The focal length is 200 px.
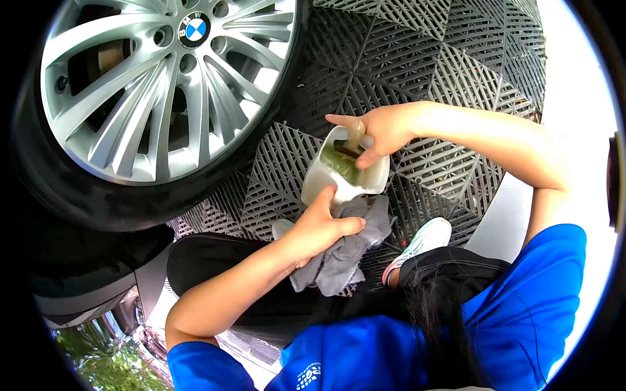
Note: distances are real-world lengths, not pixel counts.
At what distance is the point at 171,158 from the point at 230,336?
1405 mm

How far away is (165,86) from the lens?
0.666ft

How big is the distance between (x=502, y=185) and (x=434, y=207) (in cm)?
22.5

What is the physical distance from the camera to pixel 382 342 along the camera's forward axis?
167 millimetres

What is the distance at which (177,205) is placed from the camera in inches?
11.46

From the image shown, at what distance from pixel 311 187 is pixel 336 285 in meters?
0.185

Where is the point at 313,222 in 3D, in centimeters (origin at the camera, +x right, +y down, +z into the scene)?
(-0.6, 4.7, 23.7)

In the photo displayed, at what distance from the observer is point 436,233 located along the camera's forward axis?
17.54 inches

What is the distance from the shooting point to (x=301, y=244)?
0.726 ft

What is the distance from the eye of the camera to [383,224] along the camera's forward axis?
0.283 meters

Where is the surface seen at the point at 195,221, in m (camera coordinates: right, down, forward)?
(-0.552, 0.174, 0.772)

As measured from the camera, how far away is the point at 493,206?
1.285 ft

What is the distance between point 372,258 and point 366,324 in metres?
0.345

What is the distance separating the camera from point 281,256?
0.217 m

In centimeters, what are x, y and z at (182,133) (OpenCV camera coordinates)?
(-29.9, -11.1, 35.9)

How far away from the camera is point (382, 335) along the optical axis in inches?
6.96

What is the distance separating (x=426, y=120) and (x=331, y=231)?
0.565 ft

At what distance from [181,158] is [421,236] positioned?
57.1 centimetres
